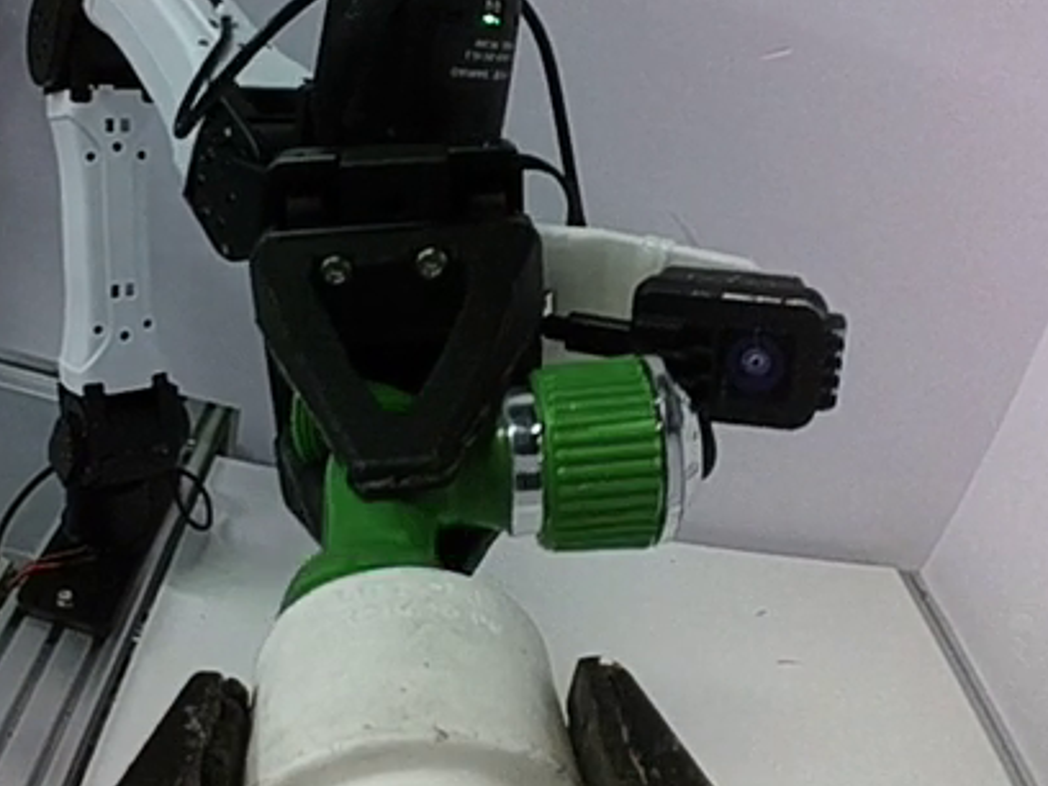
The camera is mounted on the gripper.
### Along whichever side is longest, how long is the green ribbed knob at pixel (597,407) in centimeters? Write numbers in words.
four centimetres

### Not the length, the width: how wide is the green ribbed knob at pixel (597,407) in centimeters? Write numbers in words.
two centimetres

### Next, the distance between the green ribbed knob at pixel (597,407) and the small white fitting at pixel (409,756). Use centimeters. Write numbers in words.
nine centimetres

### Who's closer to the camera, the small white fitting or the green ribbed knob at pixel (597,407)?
the small white fitting

